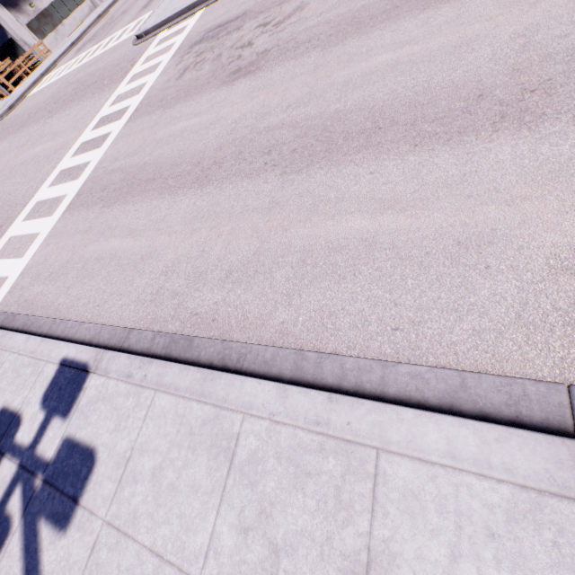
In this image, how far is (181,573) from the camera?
7.72ft

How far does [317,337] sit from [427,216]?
6.13 feet

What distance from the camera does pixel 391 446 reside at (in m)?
2.17

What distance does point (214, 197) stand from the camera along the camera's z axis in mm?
5273

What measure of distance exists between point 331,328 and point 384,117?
347cm

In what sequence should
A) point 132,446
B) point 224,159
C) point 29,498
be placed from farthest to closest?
point 224,159 → point 29,498 → point 132,446

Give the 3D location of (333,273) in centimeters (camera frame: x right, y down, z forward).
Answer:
(56, -17, 345)

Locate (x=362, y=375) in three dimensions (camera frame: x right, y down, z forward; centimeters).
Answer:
(70, 83, 270)

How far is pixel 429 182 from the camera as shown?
351 centimetres

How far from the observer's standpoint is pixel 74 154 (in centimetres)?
1011

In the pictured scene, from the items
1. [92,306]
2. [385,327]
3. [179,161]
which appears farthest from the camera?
[179,161]

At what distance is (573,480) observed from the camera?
5.66ft

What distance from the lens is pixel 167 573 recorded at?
2395mm

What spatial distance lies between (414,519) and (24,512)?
13.8 ft

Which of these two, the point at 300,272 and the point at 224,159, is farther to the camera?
the point at 224,159

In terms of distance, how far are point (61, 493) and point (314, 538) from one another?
296cm

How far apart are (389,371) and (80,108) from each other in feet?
57.1

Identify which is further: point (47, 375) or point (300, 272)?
point (47, 375)

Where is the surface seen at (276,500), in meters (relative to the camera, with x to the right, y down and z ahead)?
(-0.09, 1.73, 2.33)

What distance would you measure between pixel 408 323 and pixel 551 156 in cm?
238

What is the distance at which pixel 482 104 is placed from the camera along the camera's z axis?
12.3 ft

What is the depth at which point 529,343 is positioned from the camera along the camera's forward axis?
237 centimetres

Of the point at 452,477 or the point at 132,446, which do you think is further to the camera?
the point at 132,446
